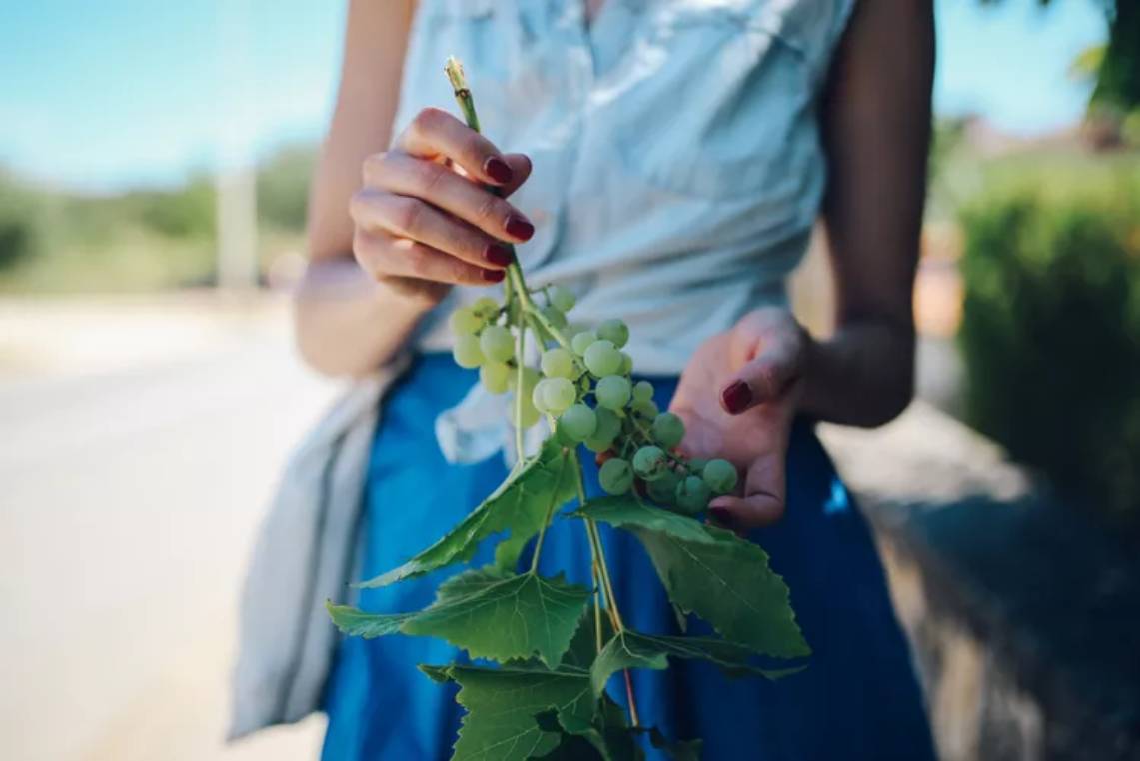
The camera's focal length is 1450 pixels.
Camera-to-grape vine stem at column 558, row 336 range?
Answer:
The grape vine stem at column 558, row 336 is at a depth of 24.6 in.
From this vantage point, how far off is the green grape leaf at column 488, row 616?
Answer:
The distance between the lens and the green grape leaf at column 488, row 616 is 22.8 in.
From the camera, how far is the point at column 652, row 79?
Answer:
From the lens, the point at column 652, row 79 is about 33.0 in away.
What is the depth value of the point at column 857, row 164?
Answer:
In camera coordinates, the point at column 857, row 164 has a depth of 35.4 in.
